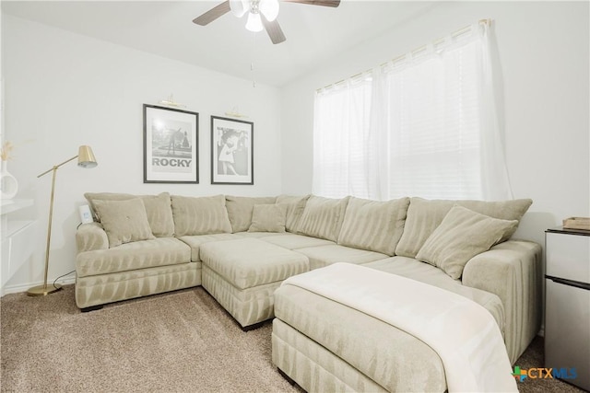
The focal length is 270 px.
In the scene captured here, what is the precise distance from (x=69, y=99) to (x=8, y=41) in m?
0.65

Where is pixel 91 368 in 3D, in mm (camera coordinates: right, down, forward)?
(-1134, 962, 1499)

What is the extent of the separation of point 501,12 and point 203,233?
3447mm

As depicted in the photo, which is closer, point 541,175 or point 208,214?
point 541,175

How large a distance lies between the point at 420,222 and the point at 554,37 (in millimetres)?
1515

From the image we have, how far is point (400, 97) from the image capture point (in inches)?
106

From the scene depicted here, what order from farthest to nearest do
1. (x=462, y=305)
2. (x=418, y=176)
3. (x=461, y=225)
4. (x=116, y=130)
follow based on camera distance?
(x=116, y=130), (x=418, y=176), (x=461, y=225), (x=462, y=305)

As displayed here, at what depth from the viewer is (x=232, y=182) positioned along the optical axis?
13.1 ft

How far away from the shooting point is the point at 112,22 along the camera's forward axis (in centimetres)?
269

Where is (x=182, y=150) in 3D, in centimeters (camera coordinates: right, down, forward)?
(-149, -61, 354)

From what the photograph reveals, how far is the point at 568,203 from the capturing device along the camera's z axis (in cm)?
175

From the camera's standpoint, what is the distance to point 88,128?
9.76 feet

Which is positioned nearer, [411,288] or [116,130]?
[411,288]

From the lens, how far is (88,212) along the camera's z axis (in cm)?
271

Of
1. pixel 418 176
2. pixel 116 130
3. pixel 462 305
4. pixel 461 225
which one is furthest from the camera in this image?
pixel 116 130

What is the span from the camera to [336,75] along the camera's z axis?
3.44 meters

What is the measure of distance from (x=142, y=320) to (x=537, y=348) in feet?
8.99

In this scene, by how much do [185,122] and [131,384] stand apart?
2.97 m

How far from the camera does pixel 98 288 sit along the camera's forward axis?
2227 mm

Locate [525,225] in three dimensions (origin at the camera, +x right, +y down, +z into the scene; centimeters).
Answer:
(167, 21, 195)

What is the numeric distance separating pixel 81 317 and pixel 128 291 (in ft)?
1.16

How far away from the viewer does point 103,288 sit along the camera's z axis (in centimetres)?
225

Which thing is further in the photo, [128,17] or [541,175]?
[128,17]
